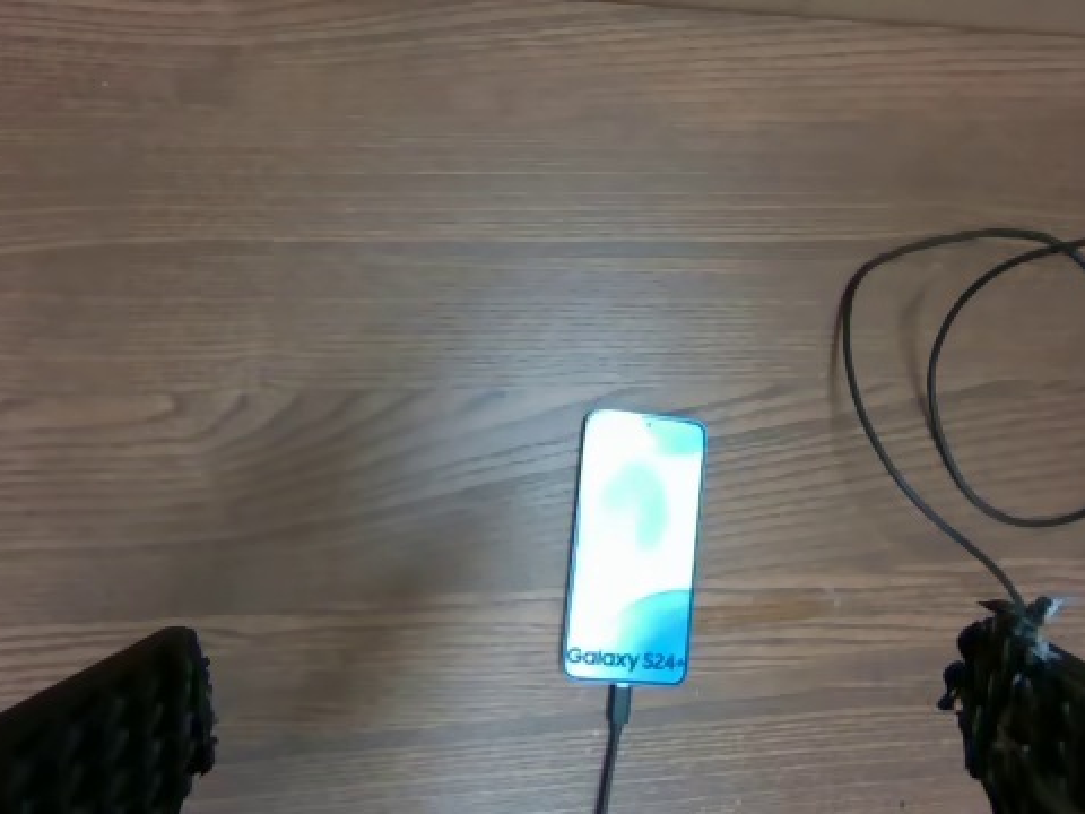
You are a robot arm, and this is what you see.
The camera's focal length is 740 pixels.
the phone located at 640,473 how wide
7.3 cm
